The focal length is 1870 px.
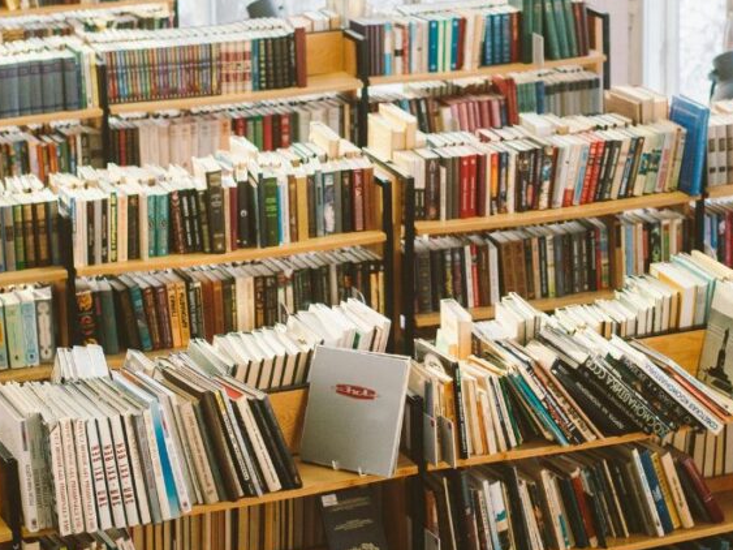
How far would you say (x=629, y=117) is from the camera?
24.8 feet

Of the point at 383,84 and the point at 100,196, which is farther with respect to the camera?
the point at 383,84

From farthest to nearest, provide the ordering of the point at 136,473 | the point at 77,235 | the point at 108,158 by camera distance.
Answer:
the point at 108,158, the point at 77,235, the point at 136,473

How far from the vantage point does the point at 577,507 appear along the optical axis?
5050mm

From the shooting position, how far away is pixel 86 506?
4.48 metres

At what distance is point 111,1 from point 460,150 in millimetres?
3775

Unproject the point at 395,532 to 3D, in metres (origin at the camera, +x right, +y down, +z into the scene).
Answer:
(0.08, 0.70, 5.04)

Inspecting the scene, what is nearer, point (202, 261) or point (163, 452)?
point (163, 452)

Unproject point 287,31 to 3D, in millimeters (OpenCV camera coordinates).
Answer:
(-365, -1118, 8642)

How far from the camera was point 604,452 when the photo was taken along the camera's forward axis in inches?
203

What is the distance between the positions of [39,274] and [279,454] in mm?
2232

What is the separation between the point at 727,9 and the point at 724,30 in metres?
0.13

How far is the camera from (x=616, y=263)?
7.41m

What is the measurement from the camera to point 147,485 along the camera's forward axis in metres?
4.55

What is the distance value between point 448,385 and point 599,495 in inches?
23.2

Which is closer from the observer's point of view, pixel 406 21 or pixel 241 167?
pixel 241 167

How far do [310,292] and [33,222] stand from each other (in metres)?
1.10

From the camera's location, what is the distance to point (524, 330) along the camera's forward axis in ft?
16.9

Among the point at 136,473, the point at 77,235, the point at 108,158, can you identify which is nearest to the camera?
the point at 136,473

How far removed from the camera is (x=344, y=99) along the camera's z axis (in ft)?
29.1

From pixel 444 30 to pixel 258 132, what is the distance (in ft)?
3.35

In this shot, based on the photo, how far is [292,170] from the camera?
6.94 meters

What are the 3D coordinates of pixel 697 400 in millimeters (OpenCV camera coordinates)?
(887, 337, 4970)
